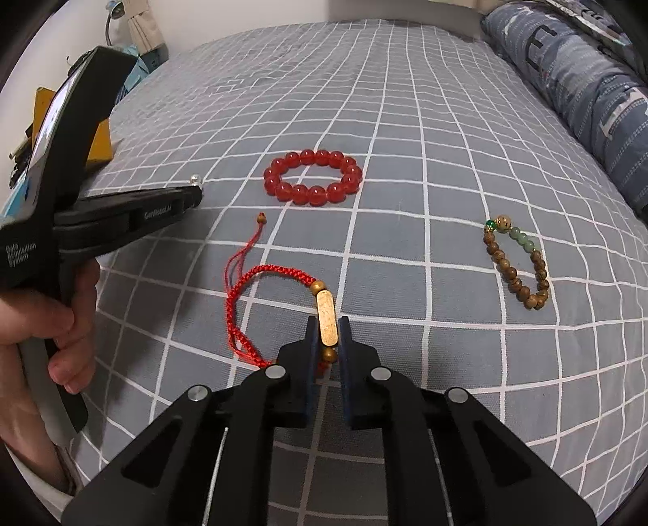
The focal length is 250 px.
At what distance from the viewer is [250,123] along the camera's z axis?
26.7cm

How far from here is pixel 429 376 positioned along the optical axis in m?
0.109

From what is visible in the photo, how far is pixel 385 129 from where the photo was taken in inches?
9.17

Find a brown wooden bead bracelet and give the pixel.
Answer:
[518,263]

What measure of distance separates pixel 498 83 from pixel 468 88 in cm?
17.0

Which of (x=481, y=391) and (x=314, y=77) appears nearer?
(x=481, y=391)

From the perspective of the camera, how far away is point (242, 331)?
0.125 m

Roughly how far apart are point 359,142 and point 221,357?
21.2cm

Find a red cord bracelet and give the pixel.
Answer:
[251,304]

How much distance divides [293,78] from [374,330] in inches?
18.20

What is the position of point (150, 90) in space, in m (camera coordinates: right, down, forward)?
(-0.656, -0.627, 0.551)

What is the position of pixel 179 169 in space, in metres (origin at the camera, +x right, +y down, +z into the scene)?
(-0.167, -0.103, 0.223)

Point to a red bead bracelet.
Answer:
(312,177)

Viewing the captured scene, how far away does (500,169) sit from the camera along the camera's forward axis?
0.619 feet

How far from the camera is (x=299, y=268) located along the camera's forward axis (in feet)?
0.475

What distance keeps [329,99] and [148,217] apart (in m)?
0.299

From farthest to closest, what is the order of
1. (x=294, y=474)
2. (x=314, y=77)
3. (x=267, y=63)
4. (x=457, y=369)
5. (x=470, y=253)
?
(x=267, y=63)
(x=314, y=77)
(x=470, y=253)
(x=457, y=369)
(x=294, y=474)

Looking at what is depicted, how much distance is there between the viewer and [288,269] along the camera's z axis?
0.141 m

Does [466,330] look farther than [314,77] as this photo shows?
No

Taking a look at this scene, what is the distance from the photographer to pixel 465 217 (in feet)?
0.516
